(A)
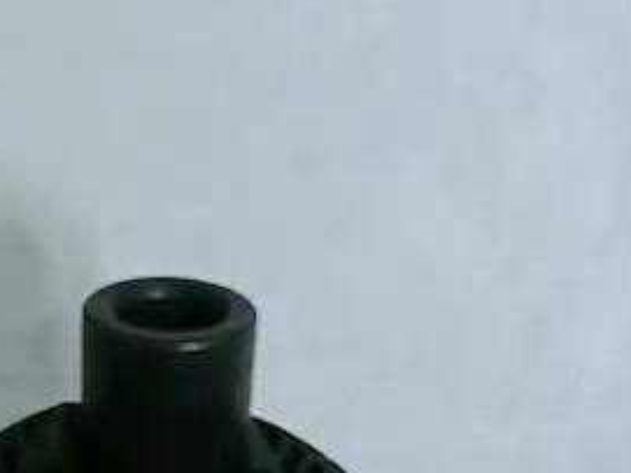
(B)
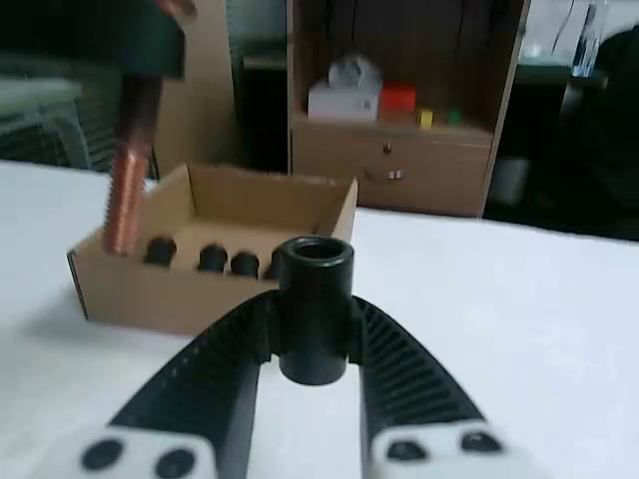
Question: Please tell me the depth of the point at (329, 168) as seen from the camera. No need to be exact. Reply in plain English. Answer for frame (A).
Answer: The distance between the camera and the point at (329, 168) comes out to 16 cm.

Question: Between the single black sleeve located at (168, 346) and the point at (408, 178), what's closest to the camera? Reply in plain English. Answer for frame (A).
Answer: Of the two, the single black sleeve located at (168, 346) and the point at (408, 178), the one nearest the camera is the single black sleeve located at (168, 346).

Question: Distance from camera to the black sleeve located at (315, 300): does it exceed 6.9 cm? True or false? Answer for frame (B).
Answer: True.

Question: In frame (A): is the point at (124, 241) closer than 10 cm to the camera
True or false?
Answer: False.

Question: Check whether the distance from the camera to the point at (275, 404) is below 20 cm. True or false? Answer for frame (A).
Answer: True.

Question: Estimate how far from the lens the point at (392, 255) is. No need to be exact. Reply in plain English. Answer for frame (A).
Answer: From the lens, the point at (392, 255) is about 16 cm away.

